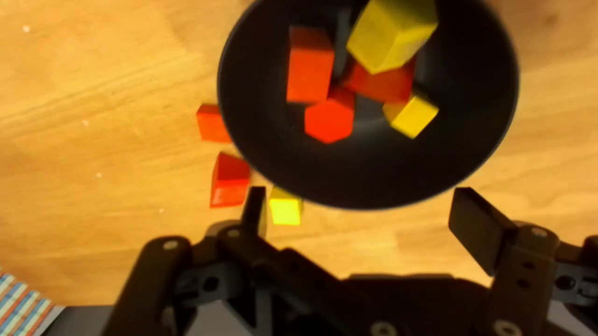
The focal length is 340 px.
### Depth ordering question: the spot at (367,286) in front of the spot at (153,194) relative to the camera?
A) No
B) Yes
B

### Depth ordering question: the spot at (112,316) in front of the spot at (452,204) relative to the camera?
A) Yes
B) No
A

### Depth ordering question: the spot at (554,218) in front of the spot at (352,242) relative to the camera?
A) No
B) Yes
B

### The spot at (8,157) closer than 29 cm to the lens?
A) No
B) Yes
A

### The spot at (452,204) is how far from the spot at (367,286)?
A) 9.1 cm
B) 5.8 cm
A

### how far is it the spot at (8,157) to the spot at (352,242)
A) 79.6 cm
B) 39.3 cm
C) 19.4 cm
B

